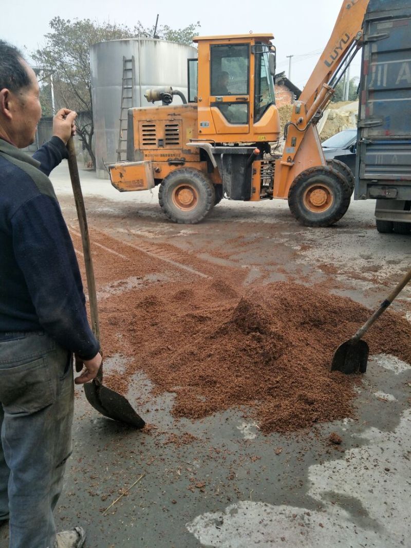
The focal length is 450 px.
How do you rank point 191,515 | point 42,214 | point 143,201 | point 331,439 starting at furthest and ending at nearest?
1. point 143,201
2. point 331,439
3. point 191,515
4. point 42,214

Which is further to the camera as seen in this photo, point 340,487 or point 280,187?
point 280,187

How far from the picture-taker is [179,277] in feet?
18.9

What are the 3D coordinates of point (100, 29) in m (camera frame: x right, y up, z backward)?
(-4.75, 11.11, -20.42)

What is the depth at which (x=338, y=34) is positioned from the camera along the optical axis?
8.02m

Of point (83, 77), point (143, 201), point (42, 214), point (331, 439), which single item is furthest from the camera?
point (83, 77)

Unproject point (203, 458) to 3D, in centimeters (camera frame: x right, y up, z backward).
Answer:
(-1, -106, -259)

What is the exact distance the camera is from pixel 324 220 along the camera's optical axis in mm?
8500

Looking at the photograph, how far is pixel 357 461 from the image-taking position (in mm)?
2535

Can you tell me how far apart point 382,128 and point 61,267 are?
6128 millimetres

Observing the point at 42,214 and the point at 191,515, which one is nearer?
the point at 42,214

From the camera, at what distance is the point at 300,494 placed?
2.31 m

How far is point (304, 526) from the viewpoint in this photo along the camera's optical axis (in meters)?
2.11

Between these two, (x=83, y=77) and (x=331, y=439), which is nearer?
(x=331, y=439)

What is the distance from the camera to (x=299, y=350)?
351 centimetres

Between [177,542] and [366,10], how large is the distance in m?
7.65

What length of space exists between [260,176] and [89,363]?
7.66 metres

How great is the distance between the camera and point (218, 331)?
12.3 feet

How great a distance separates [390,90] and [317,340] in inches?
172

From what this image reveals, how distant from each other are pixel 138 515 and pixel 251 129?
7894 millimetres

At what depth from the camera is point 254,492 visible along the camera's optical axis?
2.33m

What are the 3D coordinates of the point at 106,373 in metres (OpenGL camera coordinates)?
(-0.77, -0.77, -3.49)

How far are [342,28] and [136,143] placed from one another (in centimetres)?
465
